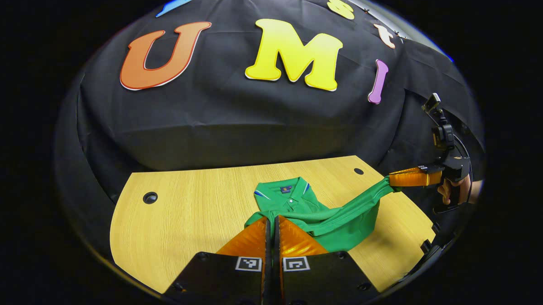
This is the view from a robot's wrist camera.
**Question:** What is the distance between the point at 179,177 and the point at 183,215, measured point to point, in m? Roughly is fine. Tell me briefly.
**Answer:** Roughly 0.17 meters.

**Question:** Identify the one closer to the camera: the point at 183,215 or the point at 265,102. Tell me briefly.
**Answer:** The point at 183,215 is nearer.

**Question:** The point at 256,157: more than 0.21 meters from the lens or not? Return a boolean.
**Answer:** True

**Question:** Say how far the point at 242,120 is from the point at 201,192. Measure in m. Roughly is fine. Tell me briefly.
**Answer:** 0.27 meters

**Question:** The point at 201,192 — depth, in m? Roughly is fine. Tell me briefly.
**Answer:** 0.37 meters, roughly.

